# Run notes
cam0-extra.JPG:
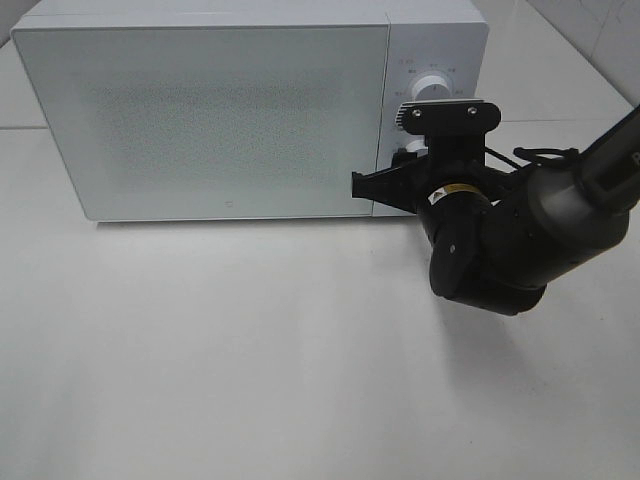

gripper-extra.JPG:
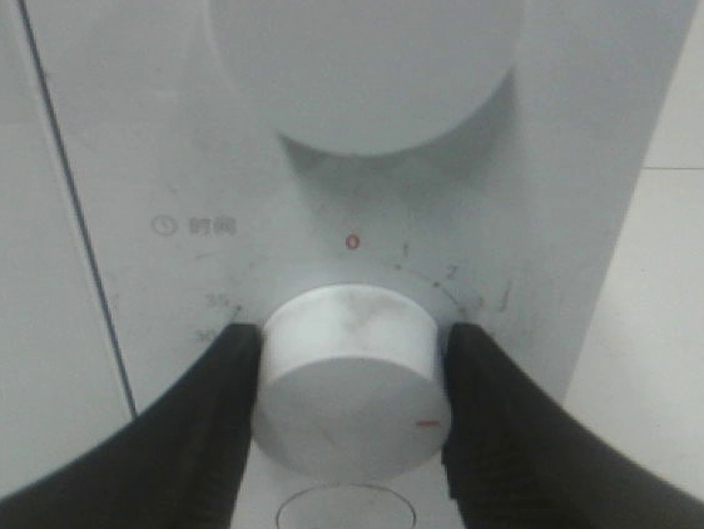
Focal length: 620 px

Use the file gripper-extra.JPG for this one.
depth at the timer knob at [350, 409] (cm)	10.8
